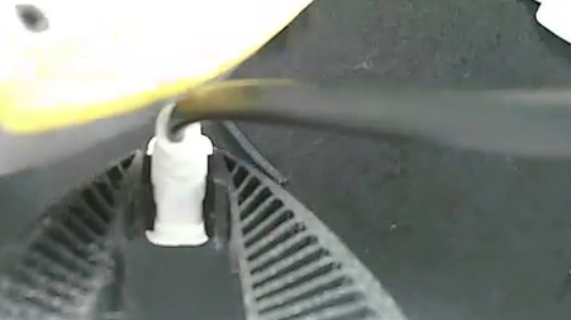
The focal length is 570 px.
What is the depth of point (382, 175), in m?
0.258
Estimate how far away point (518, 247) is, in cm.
25.2
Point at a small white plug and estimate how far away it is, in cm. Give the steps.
Pixel: (180, 161)
Edge pixels: (151, 175), (207, 176)
Span in the image = √((207 − 151)² + (176 − 175)²) = 56 px
Physical span ≈ 1.2 cm
Distance = focal length × physical span / span in the image = 570 × 1.2 / 56 = 12.2 cm
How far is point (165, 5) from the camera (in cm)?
9.3
